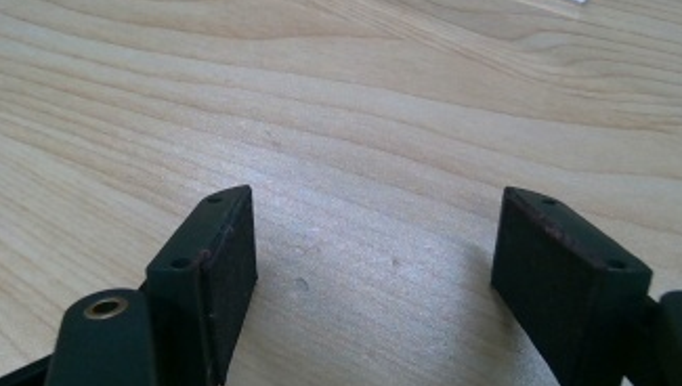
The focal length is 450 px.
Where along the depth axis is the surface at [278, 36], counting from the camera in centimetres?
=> Roughly 14.9 cm
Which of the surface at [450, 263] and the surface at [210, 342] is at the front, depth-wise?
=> The surface at [210, 342]
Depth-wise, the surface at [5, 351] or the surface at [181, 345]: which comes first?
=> The surface at [181, 345]
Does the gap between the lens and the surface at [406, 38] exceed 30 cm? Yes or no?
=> No
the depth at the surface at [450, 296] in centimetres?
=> Roughly 10.6 cm
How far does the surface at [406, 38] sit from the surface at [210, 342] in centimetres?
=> Roughly 11.7 cm
